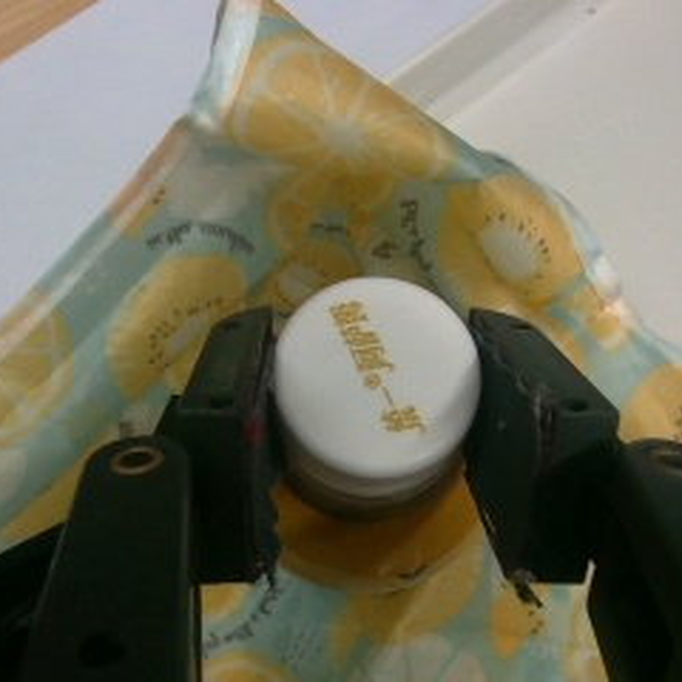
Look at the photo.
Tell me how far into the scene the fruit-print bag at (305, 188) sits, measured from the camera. 16 centimetres.
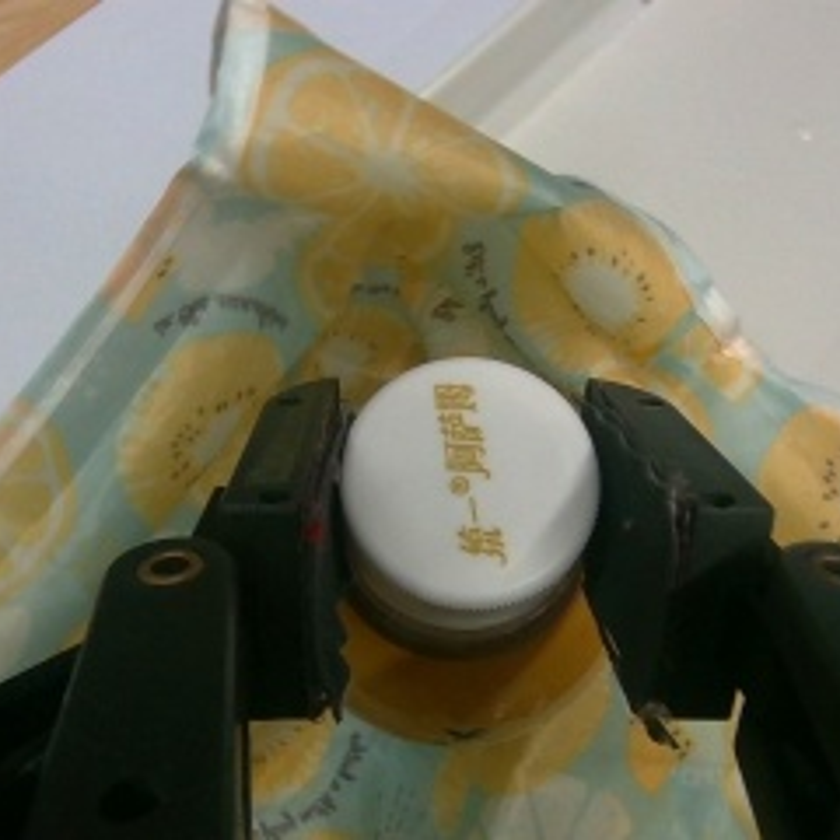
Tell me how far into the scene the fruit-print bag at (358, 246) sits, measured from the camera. 17 centimetres.
